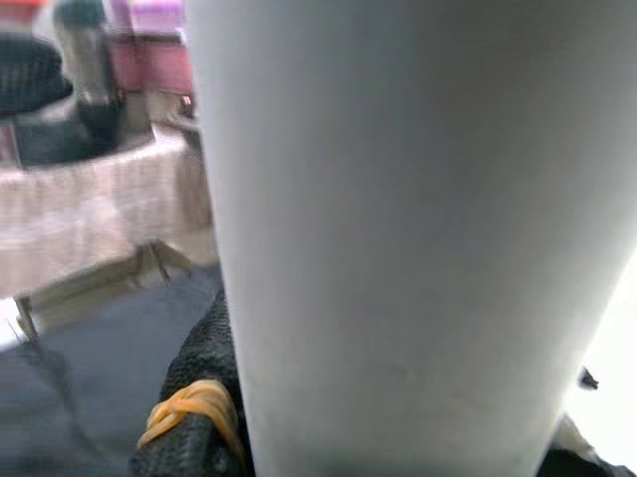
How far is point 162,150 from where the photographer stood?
0.89m

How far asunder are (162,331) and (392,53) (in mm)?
325

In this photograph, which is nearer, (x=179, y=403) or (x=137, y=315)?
(x=179, y=403)

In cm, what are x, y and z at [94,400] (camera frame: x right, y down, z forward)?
(-13.9, 10.6, 25.2)

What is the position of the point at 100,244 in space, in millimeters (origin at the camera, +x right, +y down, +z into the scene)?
(-443, 24, 826)

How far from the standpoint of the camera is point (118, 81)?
80.1 centimetres

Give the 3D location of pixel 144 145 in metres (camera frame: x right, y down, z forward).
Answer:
(-0.378, -0.194, 0.889)

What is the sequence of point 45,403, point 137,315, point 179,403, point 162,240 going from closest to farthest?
1. point 179,403
2. point 45,403
3. point 137,315
4. point 162,240

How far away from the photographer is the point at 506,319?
4.6 cm

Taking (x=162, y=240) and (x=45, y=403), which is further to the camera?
(x=162, y=240)

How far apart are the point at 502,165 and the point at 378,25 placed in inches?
0.71

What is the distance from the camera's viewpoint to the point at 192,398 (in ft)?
0.20

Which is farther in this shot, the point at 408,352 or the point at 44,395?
the point at 44,395

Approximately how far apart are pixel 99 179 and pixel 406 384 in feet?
2.85

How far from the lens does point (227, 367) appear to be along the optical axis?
0.06m

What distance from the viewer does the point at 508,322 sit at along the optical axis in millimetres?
47

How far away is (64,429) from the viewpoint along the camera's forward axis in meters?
0.23

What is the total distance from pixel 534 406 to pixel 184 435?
0.05 meters

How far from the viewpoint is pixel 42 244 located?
752mm

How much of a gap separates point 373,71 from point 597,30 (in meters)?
0.02

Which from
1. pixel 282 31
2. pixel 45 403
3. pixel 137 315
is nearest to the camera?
pixel 282 31

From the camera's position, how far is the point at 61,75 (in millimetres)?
198
